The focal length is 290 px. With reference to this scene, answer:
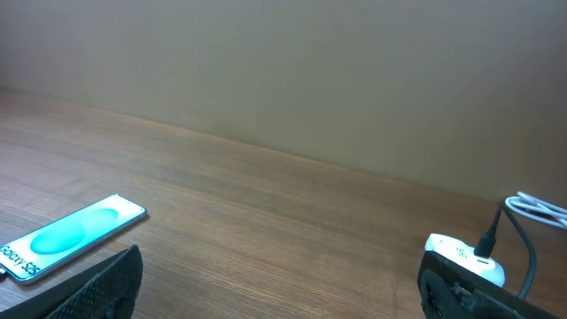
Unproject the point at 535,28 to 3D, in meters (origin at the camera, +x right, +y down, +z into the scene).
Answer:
(0.409, -0.209, 0.458)

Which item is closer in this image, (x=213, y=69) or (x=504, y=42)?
(x=504, y=42)

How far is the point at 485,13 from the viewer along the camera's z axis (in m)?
0.466

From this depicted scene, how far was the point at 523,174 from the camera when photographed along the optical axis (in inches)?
21.44

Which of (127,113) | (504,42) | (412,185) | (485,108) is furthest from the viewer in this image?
(127,113)

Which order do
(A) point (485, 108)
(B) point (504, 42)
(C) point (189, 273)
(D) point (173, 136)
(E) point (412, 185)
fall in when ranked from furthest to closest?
(D) point (173, 136)
(E) point (412, 185)
(A) point (485, 108)
(B) point (504, 42)
(C) point (189, 273)

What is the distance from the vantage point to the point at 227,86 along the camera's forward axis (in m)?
0.630

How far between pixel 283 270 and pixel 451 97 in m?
0.439

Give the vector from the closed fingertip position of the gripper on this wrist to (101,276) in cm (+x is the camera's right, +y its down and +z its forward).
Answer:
(-4.6, -0.5, -2.1)

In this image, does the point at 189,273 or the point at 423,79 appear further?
the point at 423,79

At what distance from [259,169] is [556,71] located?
53.2 cm

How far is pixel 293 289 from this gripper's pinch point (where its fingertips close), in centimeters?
24.5

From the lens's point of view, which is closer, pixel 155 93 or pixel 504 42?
pixel 504 42

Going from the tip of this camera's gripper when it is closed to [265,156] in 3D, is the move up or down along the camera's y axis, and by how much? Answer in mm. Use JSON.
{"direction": "up", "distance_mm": 40}

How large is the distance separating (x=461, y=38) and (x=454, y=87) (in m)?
0.082

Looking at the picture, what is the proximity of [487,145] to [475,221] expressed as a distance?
151mm

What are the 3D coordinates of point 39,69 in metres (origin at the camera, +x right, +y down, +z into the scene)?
(-0.632, -0.234, 0.745)

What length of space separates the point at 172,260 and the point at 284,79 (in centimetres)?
40.8

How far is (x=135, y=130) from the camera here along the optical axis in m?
0.644

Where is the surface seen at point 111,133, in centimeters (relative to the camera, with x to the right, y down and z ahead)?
(-36.3, -5.4, 61.1)

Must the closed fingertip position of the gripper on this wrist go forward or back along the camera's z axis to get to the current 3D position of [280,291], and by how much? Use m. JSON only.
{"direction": "forward", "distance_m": 0.213}

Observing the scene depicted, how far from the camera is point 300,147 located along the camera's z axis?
2.107 ft

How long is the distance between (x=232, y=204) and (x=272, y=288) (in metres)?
0.162

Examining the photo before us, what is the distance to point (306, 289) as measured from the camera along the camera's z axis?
31.7 centimetres

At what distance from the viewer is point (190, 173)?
0.508 meters

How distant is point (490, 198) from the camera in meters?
0.579

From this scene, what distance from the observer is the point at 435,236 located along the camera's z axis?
388 mm
